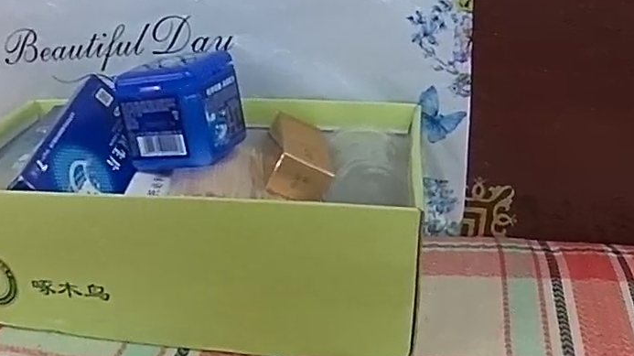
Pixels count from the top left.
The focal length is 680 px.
Q1. Is the blue carton near (182, 113) too wide for a parallel gripper with a 0.04m stroke?
A1. yes

Q2. To sit in the horizontal centre of the image, should the green box near (218, 274) move right or left?
A2. right

Q3. Which side of the image should the blue carton near (182, 113) move toward to become horizontally centred?
A3. right

Q4. Relative to the photo, should the blue carton near (182, 113) be pushed down or up so it arrives at the green box near (218, 274)?
A4. down

